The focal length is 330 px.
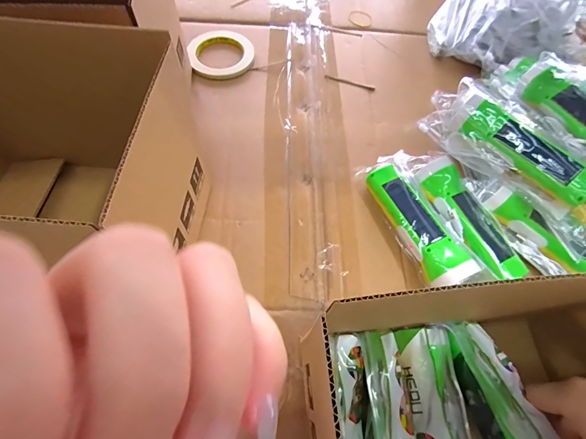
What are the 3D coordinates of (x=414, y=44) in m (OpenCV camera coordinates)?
(0.223, -0.322, 0.602)

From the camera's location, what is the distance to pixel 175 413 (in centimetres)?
5.6

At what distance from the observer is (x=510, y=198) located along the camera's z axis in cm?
39.2

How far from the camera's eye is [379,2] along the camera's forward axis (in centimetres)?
67.7

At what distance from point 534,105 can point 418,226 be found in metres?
0.26

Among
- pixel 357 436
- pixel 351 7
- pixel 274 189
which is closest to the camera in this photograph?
pixel 357 436

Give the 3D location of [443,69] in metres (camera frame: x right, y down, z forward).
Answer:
(0.261, -0.260, 0.565)

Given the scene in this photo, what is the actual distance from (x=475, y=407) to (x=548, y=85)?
0.41 metres

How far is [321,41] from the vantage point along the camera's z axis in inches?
23.06

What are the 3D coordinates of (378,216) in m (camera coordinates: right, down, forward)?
(0.111, -0.004, 0.423)

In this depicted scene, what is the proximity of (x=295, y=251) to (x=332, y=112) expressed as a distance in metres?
0.24

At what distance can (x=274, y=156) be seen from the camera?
0.47m

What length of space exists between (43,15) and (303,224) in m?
0.32

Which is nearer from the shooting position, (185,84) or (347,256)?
(347,256)

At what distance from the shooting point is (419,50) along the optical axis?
591 mm

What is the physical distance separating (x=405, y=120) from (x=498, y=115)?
14.6 centimetres

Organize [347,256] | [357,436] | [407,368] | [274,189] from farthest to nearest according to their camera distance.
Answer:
[274,189], [347,256], [407,368], [357,436]

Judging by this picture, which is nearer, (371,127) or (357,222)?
(357,222)

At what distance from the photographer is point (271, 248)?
400 mm

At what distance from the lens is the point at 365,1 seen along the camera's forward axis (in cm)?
66.4

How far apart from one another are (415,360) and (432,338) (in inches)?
0.99

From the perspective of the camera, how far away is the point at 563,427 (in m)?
0.24

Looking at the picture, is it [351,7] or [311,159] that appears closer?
[311,159]
